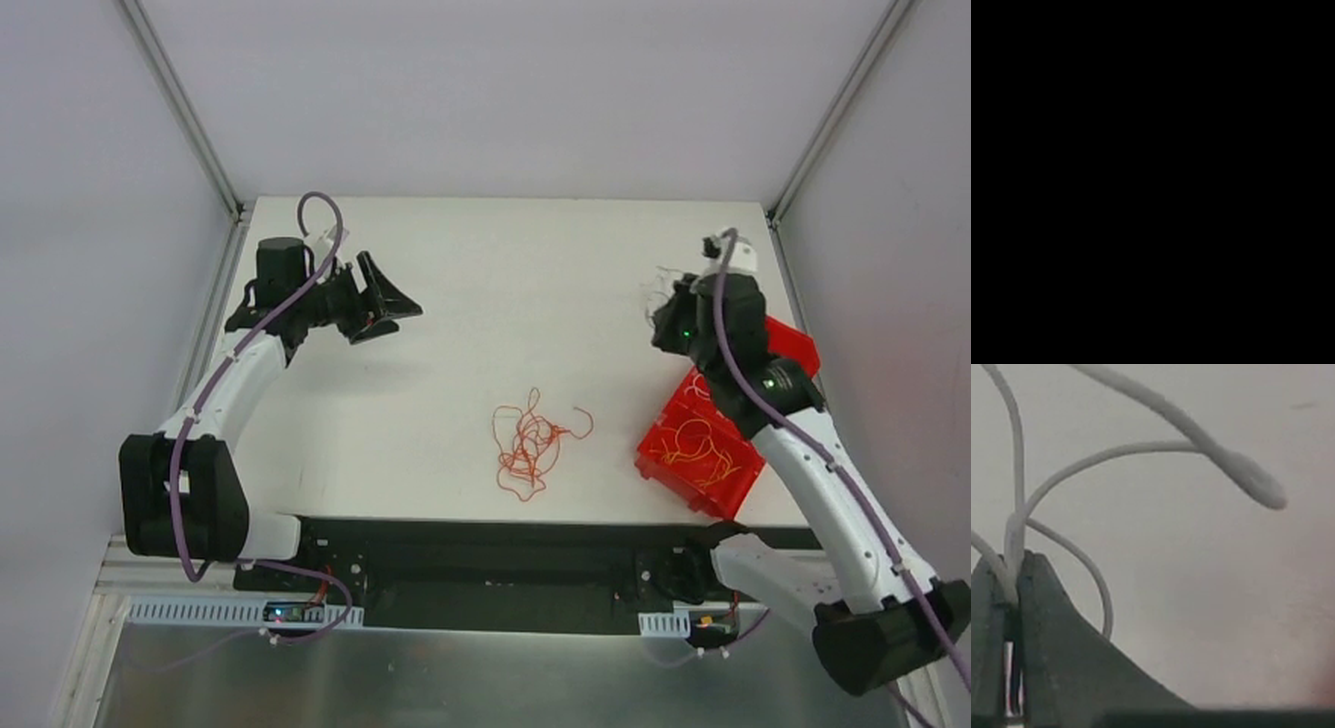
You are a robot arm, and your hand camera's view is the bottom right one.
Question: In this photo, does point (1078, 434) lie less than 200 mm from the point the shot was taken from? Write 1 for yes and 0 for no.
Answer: 0

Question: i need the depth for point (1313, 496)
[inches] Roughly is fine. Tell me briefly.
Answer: Point (1313, 496) is at a depth of 16 in.

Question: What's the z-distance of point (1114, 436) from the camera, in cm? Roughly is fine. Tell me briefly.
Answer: Seen from the camera, point (1114, 436) lies at a depth of 42 cm.

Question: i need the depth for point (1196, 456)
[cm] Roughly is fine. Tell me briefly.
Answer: The depth of point (1196, 456) is 41 cm.

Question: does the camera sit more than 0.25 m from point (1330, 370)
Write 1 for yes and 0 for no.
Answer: 1

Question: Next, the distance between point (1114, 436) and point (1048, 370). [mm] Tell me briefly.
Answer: The segment joining point (1114, 436) and point (1048, 370) has a length of 59 mm.

